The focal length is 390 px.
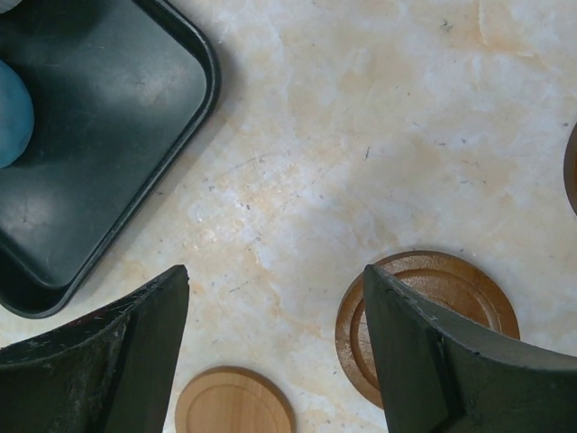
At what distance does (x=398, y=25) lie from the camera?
23.0 centimetres

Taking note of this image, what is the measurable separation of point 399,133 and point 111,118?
7.66 inches

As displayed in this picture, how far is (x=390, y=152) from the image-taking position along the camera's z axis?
0.788 ft

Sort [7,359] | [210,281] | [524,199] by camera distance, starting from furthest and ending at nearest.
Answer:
[210,281], [524,199], [7,359]

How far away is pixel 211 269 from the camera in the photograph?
272 mm

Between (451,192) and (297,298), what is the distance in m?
0.119

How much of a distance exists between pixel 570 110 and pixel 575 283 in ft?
0.332

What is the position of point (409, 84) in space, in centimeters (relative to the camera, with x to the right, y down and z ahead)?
(7.2, -7.9, 23.3)

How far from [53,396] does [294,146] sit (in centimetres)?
20.8

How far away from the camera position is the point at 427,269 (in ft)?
0.778

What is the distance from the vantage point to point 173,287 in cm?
12.5

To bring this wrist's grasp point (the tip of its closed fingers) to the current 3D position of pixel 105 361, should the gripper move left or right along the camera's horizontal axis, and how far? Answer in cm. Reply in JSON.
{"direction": "left", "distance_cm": 3.2}

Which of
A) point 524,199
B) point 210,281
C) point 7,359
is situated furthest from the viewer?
point 210,281

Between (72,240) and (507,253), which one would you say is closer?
(507,253)

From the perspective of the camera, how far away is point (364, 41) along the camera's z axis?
9.23 inches

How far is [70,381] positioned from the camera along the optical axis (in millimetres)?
65

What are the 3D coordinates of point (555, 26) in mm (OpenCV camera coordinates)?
(148, -105, 215)

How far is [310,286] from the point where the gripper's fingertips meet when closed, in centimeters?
11.6

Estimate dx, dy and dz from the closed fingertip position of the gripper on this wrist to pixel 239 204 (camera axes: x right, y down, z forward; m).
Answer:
(-0.028, -0.030, 0.113)

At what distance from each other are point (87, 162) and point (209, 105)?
11.1 cm

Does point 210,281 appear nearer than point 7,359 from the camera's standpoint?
No

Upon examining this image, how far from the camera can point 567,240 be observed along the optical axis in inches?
9.00

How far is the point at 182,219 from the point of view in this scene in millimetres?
271

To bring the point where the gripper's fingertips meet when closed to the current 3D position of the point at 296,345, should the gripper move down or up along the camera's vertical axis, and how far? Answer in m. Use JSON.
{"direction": "down", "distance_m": 0.067}

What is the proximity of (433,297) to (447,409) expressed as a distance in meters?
0.174

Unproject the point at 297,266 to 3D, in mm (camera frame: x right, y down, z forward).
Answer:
(6, 33, 260)

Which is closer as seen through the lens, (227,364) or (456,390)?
(456,390)
